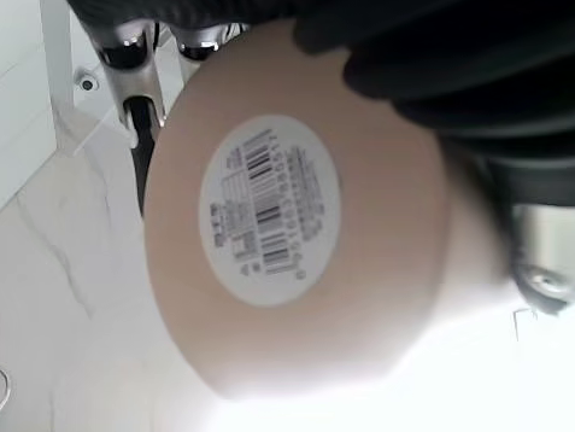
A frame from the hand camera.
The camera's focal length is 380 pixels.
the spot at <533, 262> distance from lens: 7 cm
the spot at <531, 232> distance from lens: 7 cm
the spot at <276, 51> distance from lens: 8 cm
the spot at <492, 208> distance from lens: 7 cm
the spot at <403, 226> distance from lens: 7 cm
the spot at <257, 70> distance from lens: 8 cm
